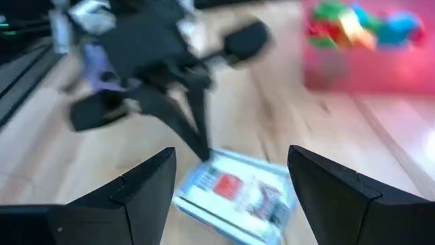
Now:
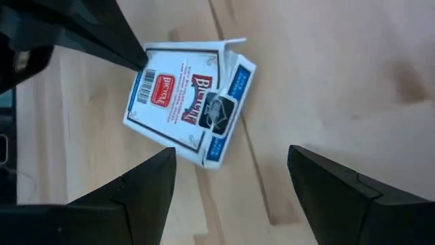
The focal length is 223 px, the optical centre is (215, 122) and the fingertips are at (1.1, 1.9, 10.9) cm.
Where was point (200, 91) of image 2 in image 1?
[269, 198]
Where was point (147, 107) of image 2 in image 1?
[208, 194]
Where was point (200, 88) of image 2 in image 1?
[269, 196]
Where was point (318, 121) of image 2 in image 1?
out of view
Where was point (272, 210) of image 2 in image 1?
out of view
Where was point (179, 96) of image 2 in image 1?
[247, 196]
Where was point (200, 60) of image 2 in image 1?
[270, 176]
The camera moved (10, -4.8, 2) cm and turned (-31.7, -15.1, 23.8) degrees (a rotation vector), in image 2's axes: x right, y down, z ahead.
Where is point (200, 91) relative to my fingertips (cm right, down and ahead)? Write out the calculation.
Same point in image 1: (269, 198)
Lens distortion: small
With the camera's turn undone = (269, 198) rotated by (31.7, 15.1, -23.8) degrees = (340, 30)
Parallax in x = 340 - 200 = 140 px
Pixels from centre = 340 - 215 = 125 px
Depth = (focal length * move right - pixels from centre * move ahead) / parallax = (223 * 10 - 125 * 2) / 140 = (2230 - 250) / 140 = 1980 / 140 = 14.1 cm
Right of the camera = (x - centre x) * depth / focal length = (200 - 215) * 14.1 / 223 = -0.9 cm
Down from the camera = (y - centre y) * depth / focal length = (91 - 122) * 14.1 / 223 = -2.0 cm
Offset = (right, down, depth) - fingertips = (-0.9, -2.0, 14.1) - (1.1, 1.9, 10.9) = (-2.0, -3.9, 3.2) cm
Between the fingers? no
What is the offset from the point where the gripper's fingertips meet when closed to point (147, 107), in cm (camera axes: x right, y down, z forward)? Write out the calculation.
Same point in image 1: (208, 194)
Lens distortion: small
With the camera's turn undone = (208, 194) rotated by (31.7, 15.1, -23.8) degrees = (271, 54)
Parallax in x = 271 - 147 = 124 px
Pixels from centre = 271 - 215 = 56 px
Depth = (focal length * move right - pixels from centre * move ahead) / parallax = (223 * 10 - 56 * 2) / 124 = (2230 - 112) / 124 = 2118 / 124 = 17.1 cm
Right of the camera = (x - centre x) * depth / focal length = (147 - 215) * 17.1 / 223 = -5.2 cm
Down from the camera = (y - centre y) * depth / focal length = (107 - 122) * 17.1 / 223 = -1.2 cm
Offset = (right, down, depth) - fingertips = (-5.2, -1.2, 17.1) - (1.1, 1.9, 10.9) = (-6.3, -3.1, 6.2) cm
Between the fingers? no
